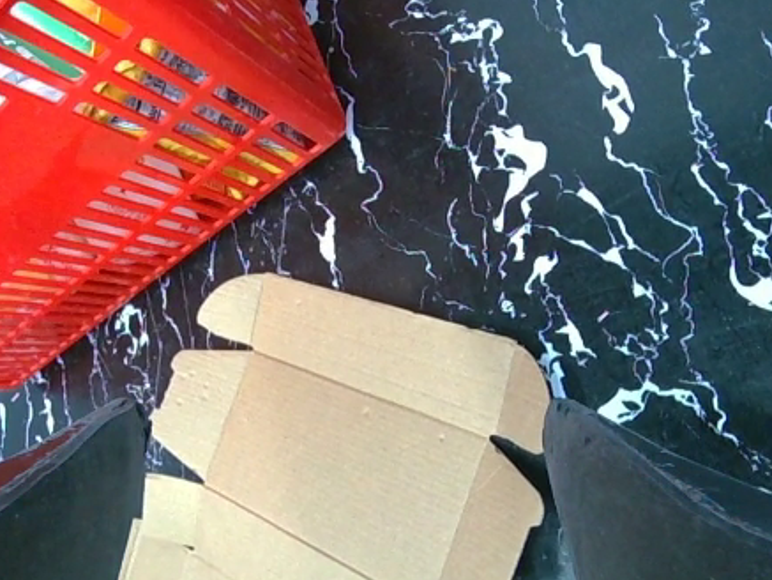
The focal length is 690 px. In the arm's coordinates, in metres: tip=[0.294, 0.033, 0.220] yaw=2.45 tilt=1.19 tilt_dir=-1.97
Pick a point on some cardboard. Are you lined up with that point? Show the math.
Cardboard: pixel (357, 506)
Spot straight below the gripper: (618, 453)
Error right in the picture ~ -0.143 m
Error up in the picture ~ -0.023 m
Picture right, in the arm's axes = (cos(yaw), sin(yaw)) = (cos(2.45), sin(2.45)) = (-0.770, 0.638)
Picture up, in the arm's axes = (-sin(yaw), cos(yaw)) = (-0.638, -0.770)
Move = error right * picture right + error up * picture up = -0.143 * (-0.770, 0.638) + (-0.023) * (-0.638, -0.770) = (0.125, -0.074) m
Target = tip + move = (0.294, 0.033) + (0.125, -0.074) = (0.419, -0.041) m
Distance to move = sqrt(0.125**2 + (-0.074)**2) = 0.145 m
Lined up (within 0.02 m)? 0.145 >= 0.02, so no
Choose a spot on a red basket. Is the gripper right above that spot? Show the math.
Red basket: pixel (71, 82)
Spot straight below the gripper: (618, 453)
Error right in the picture ~ -0.162 m
Error up in the picture ~ 0.154 m
Picture right, in the arm's axes = (cos(yaw), sin(yaw)) = (cos(2.45), sin(2.45)) = (-0.770, 0.638)
Picture up, in the arm's axes = (-sin(yaw), cos(yaw)) = (-0.638, -0.770)
Move = error right * picture right + error up * picture up = -0.162 * (-0.770, 0.638) + 0.154 * (-0.638, -0.770) = (0.026, -0.222) m
Target = tip + move = (0.294, 0.033) + (0.026, -0.222) = (0.320, -0.189) m
Distance to move = sqrt(0.026**2 + (-0.222)**2) = 0.224 m
Lined up (within 0.02 m)? 0.224 >= 0.02, so no
